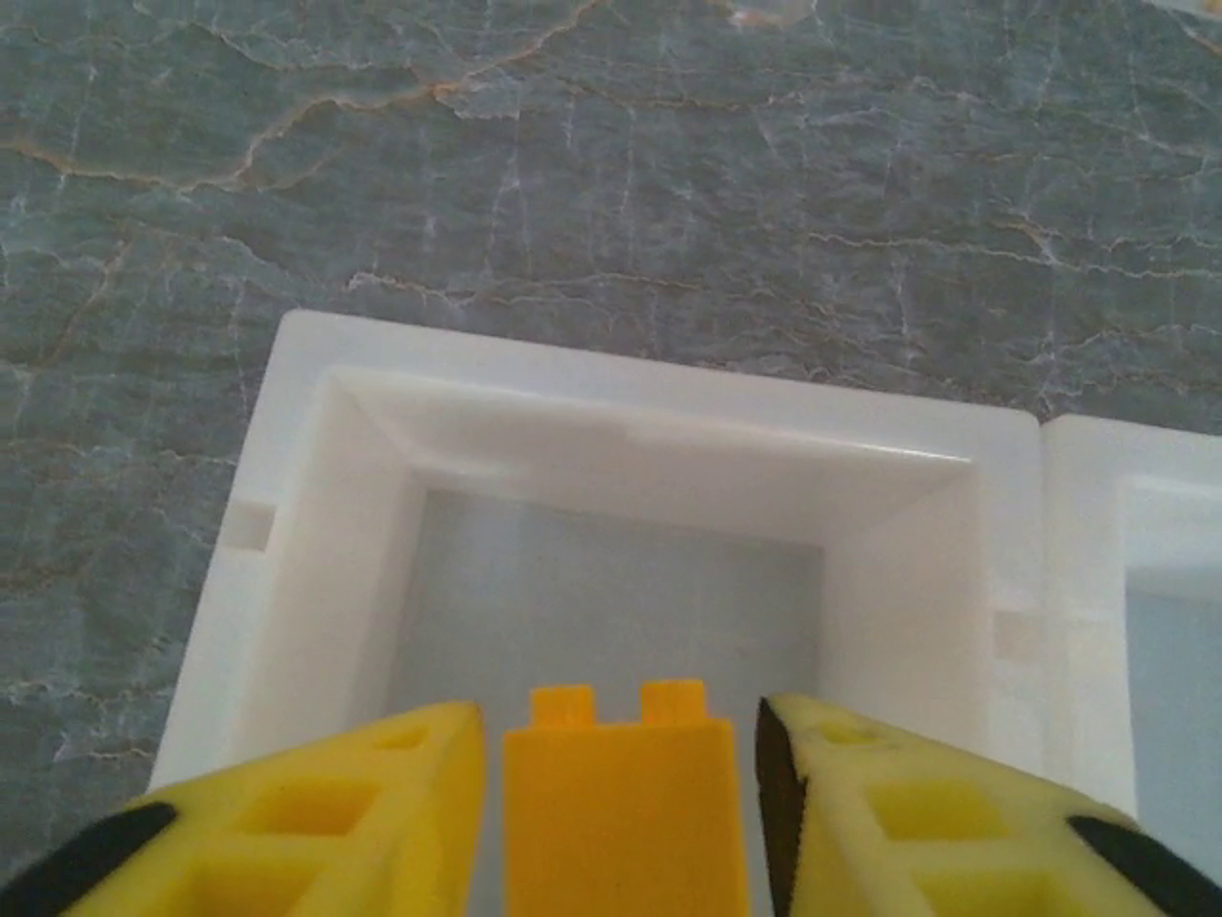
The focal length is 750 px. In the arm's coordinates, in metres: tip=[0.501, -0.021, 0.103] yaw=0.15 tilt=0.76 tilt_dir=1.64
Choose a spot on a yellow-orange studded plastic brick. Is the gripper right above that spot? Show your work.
Yellow-orange studded plastic brick: at (621, 810)
Where the gripper would land: (609, 736)
Offset right in the picture: about 0.002 m
Offset up in the picture: about -0.008 m
Picture right, in the arm's axes = (cos(yaw), sin(yaw)) = (cos(0.15), sin(0.15)) = (0.989, 0.149)
Picture up, in the arm's axes = (-sin(yaw), cos(yaw)) = (-0.149, 0.989)
Move = offset right * picture right + offset up * picture up = 0.002 * (0.989, 0.149) + (-0.008) * (-0.149, 0.989) = (0.003, -0.008) m
New position = tip + move = (0.501, -0.021) + (0.003, -0.008) = (0.504, -0.029) m
Distance to move = sqrt(0.003^2 + (-0.008)^2) = 0.009 m
Lined up (within 0.02 m)? 0.009 < 0.02, so yes
